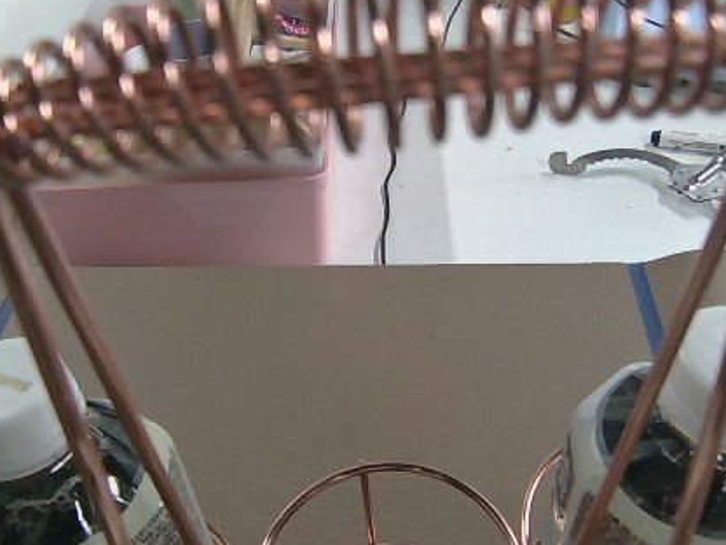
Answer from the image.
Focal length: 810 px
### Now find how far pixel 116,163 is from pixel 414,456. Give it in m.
0.355 m

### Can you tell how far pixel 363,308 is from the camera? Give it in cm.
50.1 cm

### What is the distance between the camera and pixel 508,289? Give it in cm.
50.6 cm

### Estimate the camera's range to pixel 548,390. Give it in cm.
44.6 cm

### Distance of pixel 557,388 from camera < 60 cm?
yes

